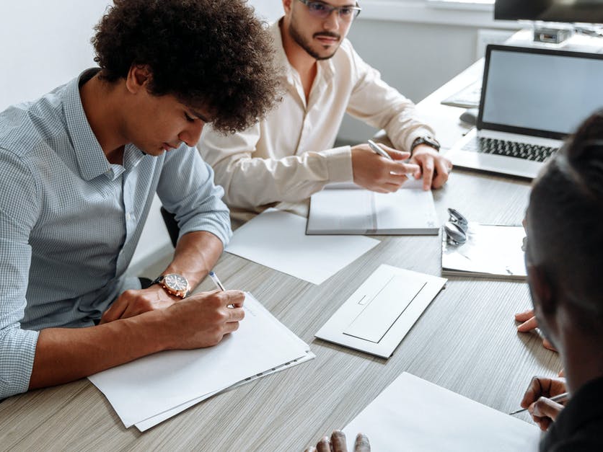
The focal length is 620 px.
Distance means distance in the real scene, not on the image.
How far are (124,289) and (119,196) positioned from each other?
0.27m

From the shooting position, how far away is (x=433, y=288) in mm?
1179

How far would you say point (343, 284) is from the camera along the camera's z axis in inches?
47.7

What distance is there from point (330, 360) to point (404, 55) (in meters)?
2.68

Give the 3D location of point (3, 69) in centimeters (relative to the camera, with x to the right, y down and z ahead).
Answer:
(-96, -50, 199)

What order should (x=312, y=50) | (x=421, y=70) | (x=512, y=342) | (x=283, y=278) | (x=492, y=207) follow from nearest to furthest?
(x=512, y=342) < (x=283, y=278) < (x=492, y=207) < (x=312, y=50) < (x=421, y=70)

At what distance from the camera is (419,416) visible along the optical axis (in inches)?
34.9

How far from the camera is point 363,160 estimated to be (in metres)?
1.52

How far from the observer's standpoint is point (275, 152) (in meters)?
1.86

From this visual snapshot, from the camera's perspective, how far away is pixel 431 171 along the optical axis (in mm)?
1581

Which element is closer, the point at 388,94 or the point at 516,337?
the point at 516,337

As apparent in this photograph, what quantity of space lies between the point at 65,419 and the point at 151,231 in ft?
6.03

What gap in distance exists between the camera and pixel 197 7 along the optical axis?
41.3 inches

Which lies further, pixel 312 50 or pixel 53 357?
pixel 312 50

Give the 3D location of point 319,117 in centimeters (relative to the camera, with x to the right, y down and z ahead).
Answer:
(6, -34, 195)

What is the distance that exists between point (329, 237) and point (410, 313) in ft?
1.10

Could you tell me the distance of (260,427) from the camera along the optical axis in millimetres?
883

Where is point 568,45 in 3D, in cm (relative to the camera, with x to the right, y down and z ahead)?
(104, -70, 241)

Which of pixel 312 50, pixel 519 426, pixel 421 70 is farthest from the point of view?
pixel 421 70

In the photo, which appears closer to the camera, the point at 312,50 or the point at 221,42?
the point at 221,42

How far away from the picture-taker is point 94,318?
133 centimetres

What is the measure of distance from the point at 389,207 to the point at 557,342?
929mm

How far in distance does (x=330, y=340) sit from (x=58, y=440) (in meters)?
0.44
